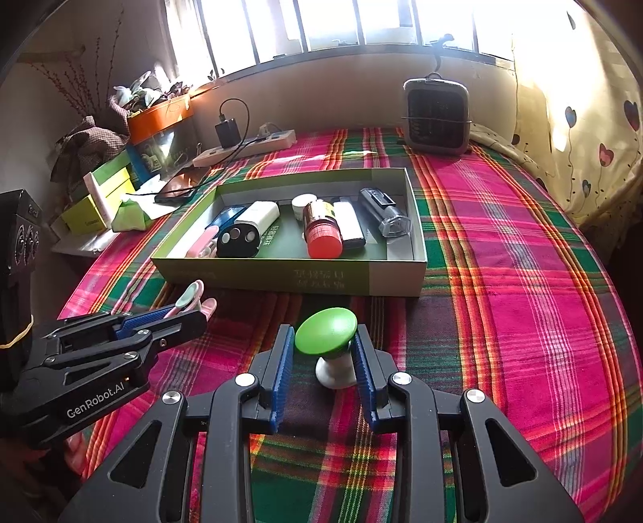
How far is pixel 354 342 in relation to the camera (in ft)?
0.358

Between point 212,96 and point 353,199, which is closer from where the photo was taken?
point 353,199

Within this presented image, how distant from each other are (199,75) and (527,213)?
0.867m

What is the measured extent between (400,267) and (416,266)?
0.033 feet

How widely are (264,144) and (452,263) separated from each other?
1.480 feet

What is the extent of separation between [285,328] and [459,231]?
191 mm

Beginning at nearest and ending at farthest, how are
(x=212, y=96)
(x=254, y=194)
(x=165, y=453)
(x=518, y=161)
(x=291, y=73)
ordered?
(x=165, y=453) < (x=254, y=194) < (x=518, y=161) < (x=291, y=73) < (x=212, y=96)

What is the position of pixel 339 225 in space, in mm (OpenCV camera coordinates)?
(17, -41, 222)

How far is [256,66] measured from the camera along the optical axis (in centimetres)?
47.5

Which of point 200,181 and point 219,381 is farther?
point 200,181

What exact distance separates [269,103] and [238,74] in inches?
5.54

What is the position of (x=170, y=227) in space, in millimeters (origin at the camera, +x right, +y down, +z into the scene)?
(-224, -63, 319)

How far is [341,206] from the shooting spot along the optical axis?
0.801ft

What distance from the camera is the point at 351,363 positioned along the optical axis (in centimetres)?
12.3

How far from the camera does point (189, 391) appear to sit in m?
0.141

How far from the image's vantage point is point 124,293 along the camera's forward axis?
0.233 m

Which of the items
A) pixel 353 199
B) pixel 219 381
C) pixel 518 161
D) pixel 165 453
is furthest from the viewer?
pixel 518 161

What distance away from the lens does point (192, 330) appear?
0.140 meters

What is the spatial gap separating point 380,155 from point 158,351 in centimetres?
39.2

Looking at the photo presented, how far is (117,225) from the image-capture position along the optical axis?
1.064 ft

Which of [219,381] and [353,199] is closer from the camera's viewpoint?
[219,381]

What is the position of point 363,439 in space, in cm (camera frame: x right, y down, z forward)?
(2.3, 9.1, 10.9)

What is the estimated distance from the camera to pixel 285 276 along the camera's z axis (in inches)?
6.97
